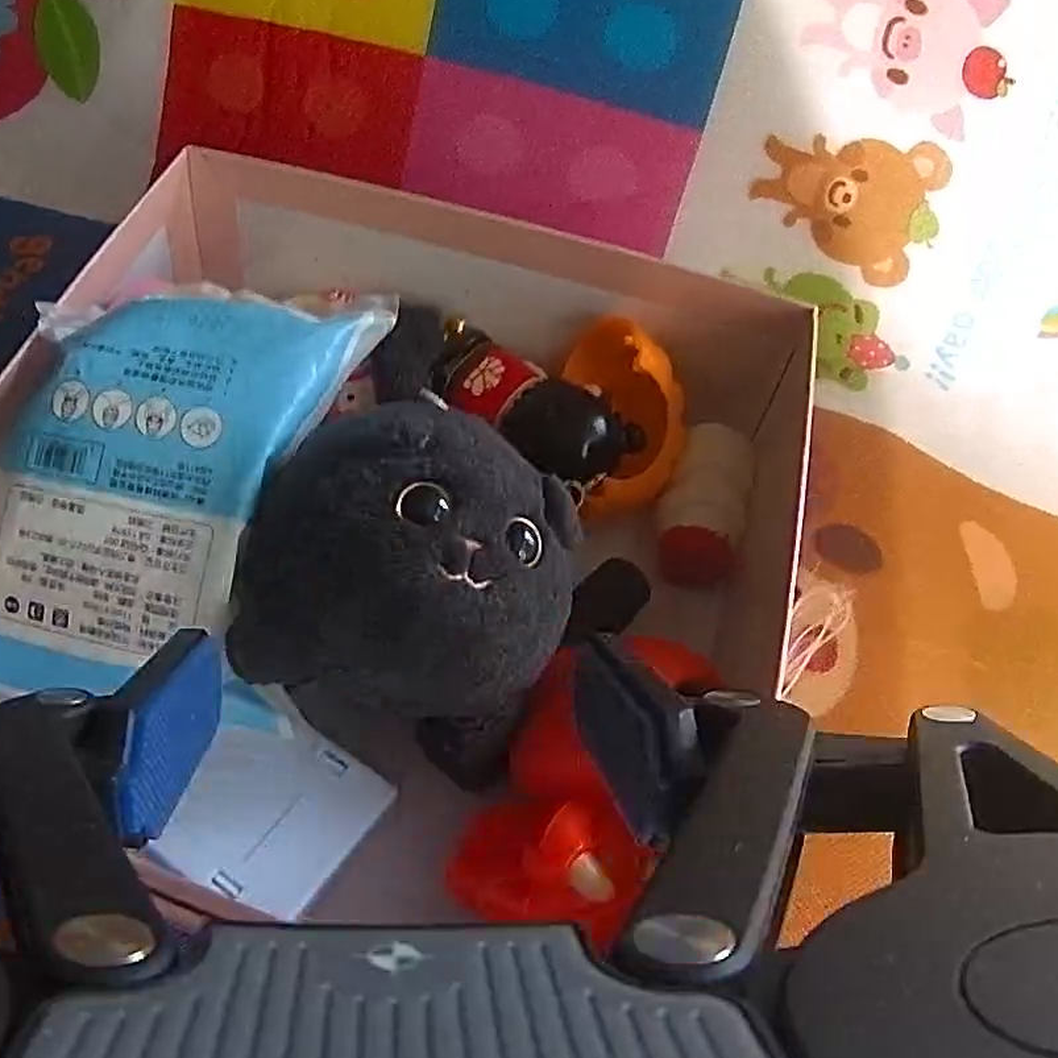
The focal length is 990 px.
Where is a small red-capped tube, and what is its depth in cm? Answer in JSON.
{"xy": [705, 518], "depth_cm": 26.1}
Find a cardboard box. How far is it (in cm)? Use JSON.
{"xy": [797, 478], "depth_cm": 22.2}
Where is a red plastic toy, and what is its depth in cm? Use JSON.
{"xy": [554, 834], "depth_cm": 18.6}
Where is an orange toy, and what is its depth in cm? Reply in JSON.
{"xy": [633, 373], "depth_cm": 27.3}
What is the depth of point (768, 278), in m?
0.337
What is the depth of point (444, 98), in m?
0.335
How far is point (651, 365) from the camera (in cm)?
26.8
